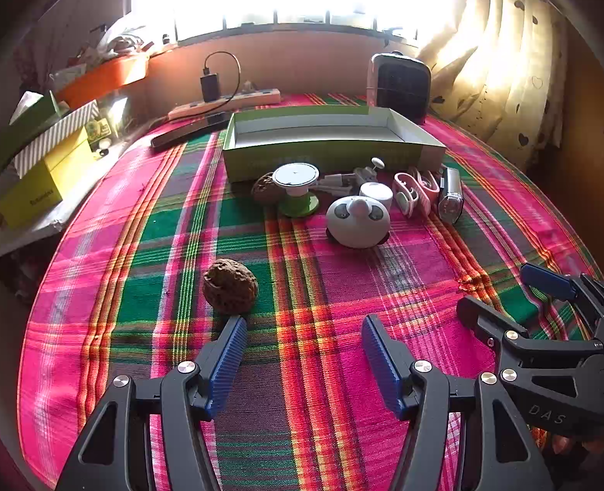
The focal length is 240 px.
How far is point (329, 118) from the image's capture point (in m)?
0.318

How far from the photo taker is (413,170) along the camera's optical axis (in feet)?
0.694

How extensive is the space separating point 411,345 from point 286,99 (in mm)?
565

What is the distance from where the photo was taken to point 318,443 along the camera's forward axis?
0.080m

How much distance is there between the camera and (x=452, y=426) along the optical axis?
0.077 meters

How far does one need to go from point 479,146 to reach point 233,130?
456 mm

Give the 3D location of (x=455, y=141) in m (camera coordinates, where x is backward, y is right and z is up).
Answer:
(-0.349, 0.286, 0.200)

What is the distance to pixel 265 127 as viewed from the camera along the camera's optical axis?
0.313 meters

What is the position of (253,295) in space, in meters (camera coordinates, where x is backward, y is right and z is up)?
(-0.121, -0.025, -0.026)

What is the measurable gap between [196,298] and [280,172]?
10.8 cm

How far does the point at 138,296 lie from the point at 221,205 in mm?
103

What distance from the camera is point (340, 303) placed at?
13.3 centimetres

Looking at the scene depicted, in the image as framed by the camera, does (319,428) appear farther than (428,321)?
No

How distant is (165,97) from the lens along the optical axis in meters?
0.504

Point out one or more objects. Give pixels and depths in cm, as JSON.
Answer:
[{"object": "charger", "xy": [209, 89], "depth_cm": 41.8}, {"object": "green-and-white spool", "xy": [298, 189], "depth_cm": 17.1}, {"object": "black bike light", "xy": [450, 193], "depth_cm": 17.1}, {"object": "white panda-like gadget", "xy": [357, 223], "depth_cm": 15.5}, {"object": "small heater", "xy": [400, 85], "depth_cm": 32.1}, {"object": "white round jar", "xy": [376, 193], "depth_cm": 17.6}]

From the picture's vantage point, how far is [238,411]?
9.0 cm

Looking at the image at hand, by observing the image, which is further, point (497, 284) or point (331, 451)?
point (497, 284)
